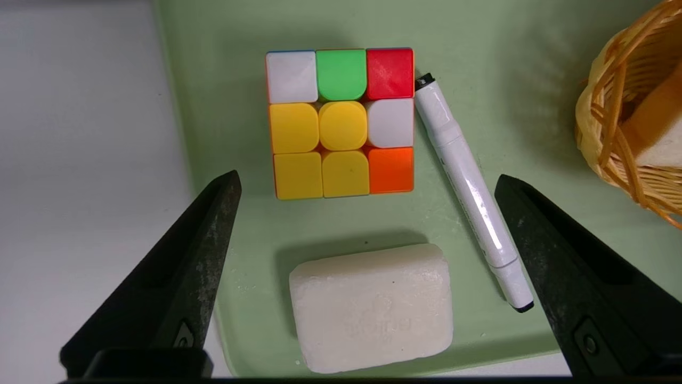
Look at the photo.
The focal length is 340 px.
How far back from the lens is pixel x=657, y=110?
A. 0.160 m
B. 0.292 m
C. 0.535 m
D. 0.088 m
A
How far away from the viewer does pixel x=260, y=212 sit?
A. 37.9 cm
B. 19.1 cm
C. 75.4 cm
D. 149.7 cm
B
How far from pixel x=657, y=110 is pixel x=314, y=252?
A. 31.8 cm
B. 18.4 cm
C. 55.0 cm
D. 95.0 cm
B
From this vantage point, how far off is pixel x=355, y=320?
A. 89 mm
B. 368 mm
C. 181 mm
C
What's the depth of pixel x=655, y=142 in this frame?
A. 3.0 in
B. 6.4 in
B
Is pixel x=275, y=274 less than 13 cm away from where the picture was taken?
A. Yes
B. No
B
